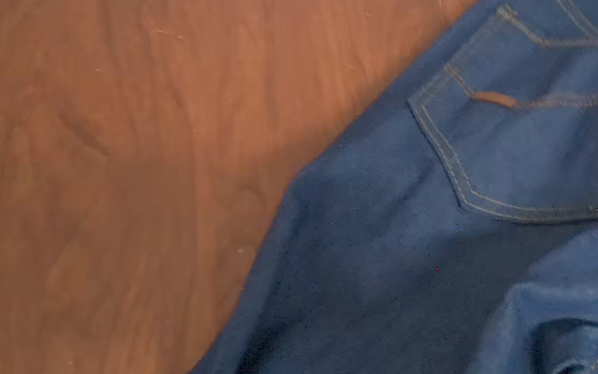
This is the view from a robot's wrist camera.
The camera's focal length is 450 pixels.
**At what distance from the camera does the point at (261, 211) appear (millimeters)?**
292

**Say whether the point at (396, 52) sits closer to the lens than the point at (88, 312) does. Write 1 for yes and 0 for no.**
0

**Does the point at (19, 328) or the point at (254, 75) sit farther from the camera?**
point at (254, 75)

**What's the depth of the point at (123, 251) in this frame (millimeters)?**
283

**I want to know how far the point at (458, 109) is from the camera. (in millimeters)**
303

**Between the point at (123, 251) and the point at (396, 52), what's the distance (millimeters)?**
215

